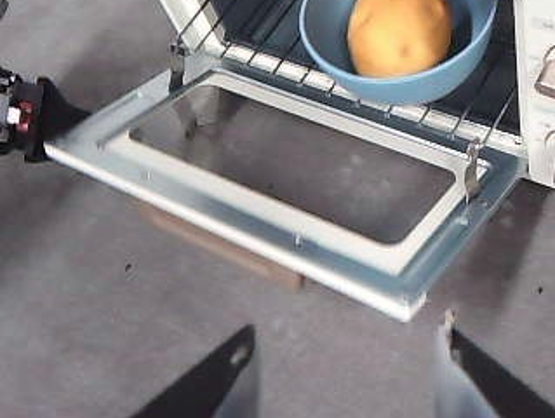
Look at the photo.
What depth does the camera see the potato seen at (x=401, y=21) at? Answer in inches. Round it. 18
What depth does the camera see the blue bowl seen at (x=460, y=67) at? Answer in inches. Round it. 18
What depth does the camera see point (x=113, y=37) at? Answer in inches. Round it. 30
